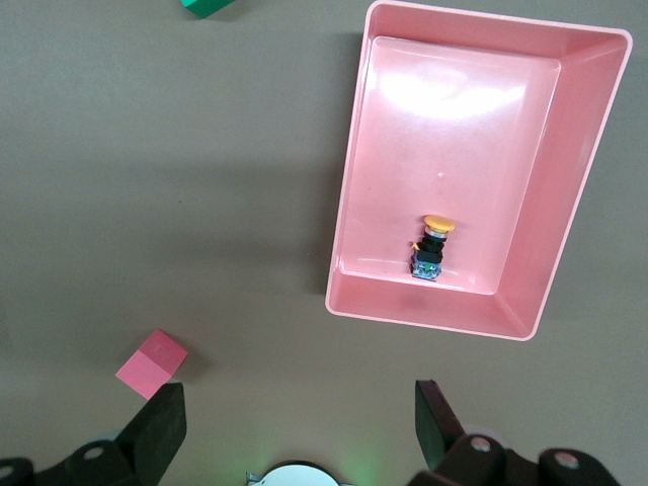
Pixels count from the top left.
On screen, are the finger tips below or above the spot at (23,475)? The finger tips appear above the spot at (23,475) in the image.
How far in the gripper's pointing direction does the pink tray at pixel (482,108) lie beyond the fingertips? 321 mm ahead.
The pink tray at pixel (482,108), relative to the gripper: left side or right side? right
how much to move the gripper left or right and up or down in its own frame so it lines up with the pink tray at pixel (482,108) Go 199 mm right and 185 mm up.
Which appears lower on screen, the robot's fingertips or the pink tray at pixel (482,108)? In the image, the robot's fingertips appear lower than the pink tray at pixel (482,108).
